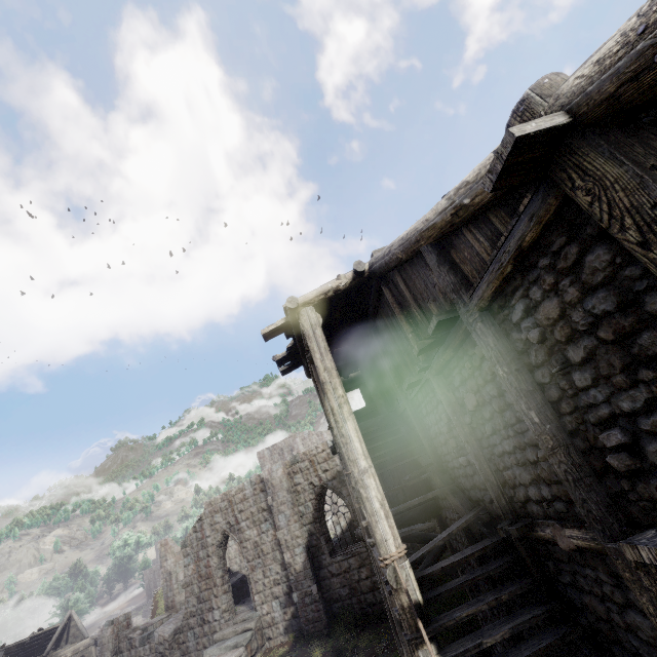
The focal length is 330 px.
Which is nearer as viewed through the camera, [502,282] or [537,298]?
[537,298]

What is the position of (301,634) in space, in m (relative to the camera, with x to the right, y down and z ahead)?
(-1.23, 13.84, 14.84)

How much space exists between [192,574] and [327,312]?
61.0ft

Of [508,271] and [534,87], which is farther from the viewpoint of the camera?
[508,271]

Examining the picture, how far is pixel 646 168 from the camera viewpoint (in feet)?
6.86

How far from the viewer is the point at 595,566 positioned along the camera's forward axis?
12.3 ft

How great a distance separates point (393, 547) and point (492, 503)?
2.06 metres

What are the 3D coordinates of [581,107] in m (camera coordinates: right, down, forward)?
(1.77, -1.55, 2.30)

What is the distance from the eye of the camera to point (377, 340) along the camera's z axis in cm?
977

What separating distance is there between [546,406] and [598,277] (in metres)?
1.65

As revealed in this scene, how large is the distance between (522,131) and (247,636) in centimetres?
2081

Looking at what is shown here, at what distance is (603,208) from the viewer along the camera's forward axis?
2.34 meters

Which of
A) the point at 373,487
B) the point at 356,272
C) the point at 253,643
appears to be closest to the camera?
the point at 373,487

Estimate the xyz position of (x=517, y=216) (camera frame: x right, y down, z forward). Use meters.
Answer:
(1.88, -1.12, 3.26)

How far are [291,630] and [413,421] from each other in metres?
14.1

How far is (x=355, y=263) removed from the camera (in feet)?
26.2

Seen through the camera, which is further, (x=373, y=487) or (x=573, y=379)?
(x=373, y=487)

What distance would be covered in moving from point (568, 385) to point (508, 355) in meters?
0.78

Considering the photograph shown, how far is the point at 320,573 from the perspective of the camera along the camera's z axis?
15586 mm

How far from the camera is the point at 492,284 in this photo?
3924 mm

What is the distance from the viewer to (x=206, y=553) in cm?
1845

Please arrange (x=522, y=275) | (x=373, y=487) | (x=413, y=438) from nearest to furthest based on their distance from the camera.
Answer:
(x=522, y=275) → (x=373, y=487) → (x=413, y=438)

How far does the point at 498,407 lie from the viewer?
484 centimetres
